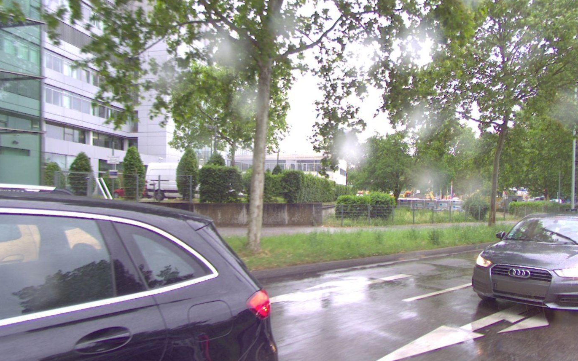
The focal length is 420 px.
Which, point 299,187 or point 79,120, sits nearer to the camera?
point 299,187

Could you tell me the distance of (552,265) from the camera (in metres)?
5.54

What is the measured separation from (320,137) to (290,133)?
79.9 feet

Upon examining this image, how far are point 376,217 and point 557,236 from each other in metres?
20.7

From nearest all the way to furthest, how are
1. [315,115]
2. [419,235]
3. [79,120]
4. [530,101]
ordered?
[315,115], [419,235], [530,101], [79,120]

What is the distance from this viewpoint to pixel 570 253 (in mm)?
5605

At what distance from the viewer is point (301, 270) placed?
925cm

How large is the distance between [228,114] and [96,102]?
13.0 ft

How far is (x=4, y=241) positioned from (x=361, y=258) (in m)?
9.58

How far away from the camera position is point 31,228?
1706 millimetres

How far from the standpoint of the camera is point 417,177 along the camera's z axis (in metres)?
39.0

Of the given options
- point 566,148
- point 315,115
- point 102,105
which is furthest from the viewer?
point 566,148

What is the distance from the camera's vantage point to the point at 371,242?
1406 centimetres

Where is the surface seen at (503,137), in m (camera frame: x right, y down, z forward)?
(10.67, -2.06, 21.12)

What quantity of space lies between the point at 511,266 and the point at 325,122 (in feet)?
29.3

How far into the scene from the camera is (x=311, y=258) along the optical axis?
994 cm

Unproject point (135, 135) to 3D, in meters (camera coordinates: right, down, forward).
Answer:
(-21.79, -6.18, 59.52)

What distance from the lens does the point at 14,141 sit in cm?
1500

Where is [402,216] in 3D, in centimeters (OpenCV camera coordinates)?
(834, 253, 3066)

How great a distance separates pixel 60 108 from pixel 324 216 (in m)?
37.4

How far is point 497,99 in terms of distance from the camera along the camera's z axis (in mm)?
20045

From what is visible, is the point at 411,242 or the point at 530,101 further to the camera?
the point at 530,101
